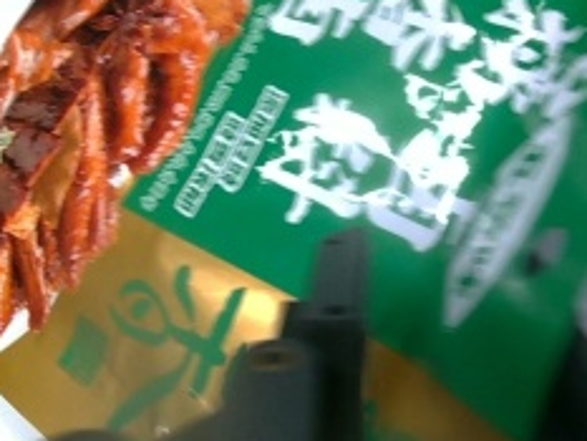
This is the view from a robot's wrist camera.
**Find a packet. Give the pixel, then the depth in centimeters.**
(404,102), 12.0 cm

